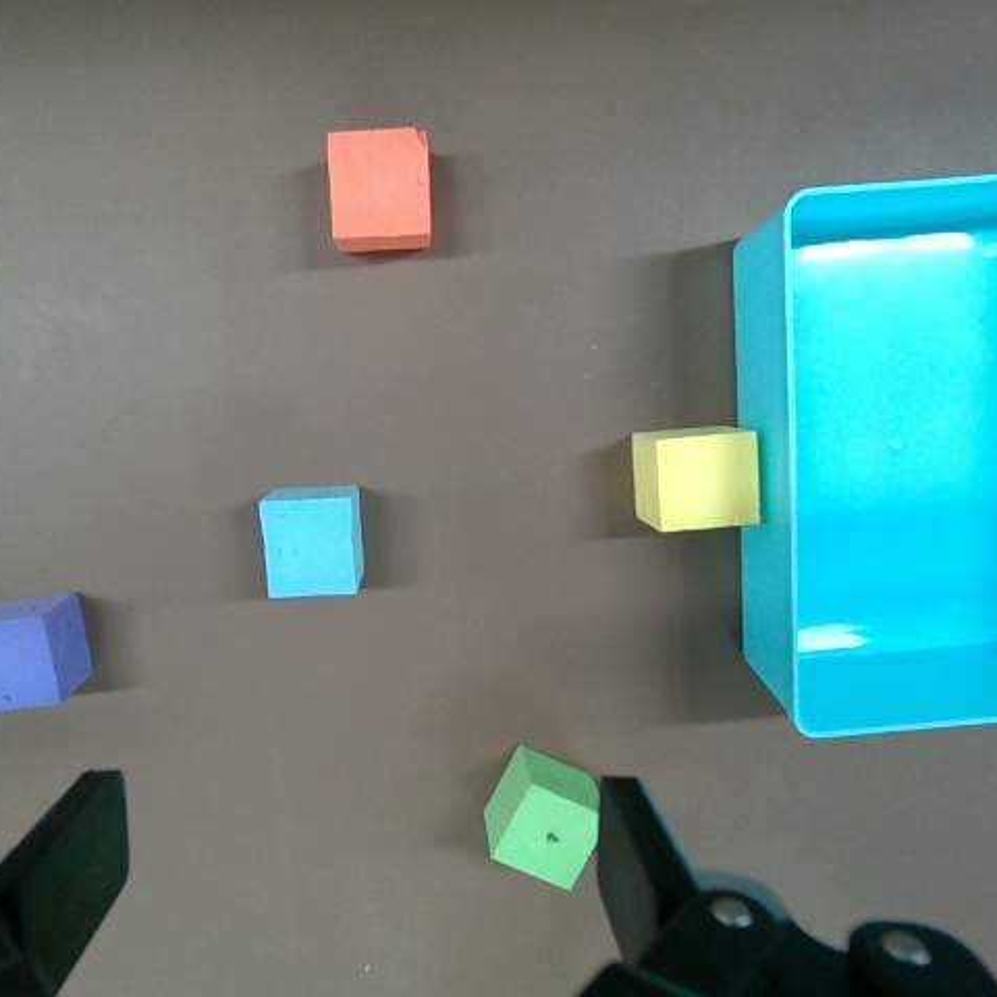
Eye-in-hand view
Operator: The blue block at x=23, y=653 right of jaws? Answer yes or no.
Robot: no
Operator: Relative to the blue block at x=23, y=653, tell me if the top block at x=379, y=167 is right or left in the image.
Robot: right
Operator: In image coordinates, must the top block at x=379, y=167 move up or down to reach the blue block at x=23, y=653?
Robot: down
